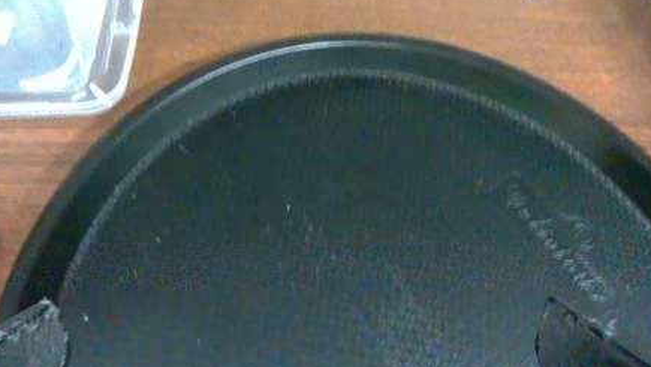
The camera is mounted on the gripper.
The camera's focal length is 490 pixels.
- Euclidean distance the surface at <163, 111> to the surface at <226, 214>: 6.8 cm
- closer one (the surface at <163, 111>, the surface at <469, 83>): the surface at <163, 111>
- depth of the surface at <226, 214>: 25.5 cm
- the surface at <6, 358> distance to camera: 7.7 cm
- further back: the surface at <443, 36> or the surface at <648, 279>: the surface at <443, 36>
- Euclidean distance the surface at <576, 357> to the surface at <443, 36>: 29.6 cm
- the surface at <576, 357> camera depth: 8.6 cm
